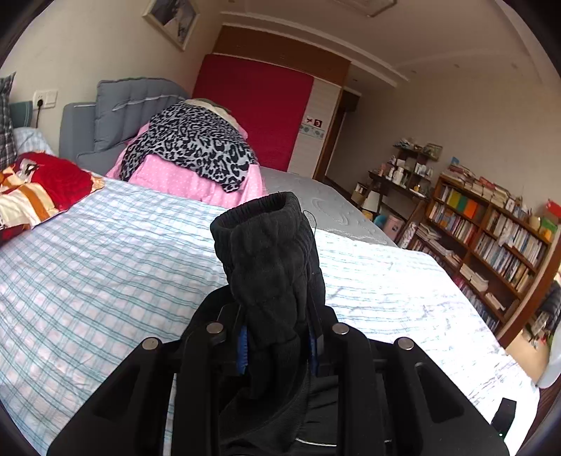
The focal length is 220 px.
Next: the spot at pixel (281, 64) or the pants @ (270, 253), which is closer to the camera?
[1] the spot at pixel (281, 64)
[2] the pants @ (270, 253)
[2] the pants @ (270, 253)
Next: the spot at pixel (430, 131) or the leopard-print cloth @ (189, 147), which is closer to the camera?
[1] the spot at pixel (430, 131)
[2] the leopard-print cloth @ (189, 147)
[2] the leopard-print cloth @ (189, 147)
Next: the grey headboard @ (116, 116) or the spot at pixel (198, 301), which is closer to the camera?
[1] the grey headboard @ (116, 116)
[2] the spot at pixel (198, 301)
[2] the spot at pixel (198, 301)
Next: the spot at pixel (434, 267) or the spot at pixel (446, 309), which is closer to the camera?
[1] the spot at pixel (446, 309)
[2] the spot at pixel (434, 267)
[1] the spot at pixel (446, 309)
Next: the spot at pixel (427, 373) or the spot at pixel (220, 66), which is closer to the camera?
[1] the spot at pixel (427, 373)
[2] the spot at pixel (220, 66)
[1] the spot at pixel (427, 373)
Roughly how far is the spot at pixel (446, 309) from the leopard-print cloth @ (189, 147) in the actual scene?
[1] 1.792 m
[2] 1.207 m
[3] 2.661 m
[2] 1.207 m
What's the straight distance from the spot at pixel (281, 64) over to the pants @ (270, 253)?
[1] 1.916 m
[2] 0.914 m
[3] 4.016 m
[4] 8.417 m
[3] 4.016 m
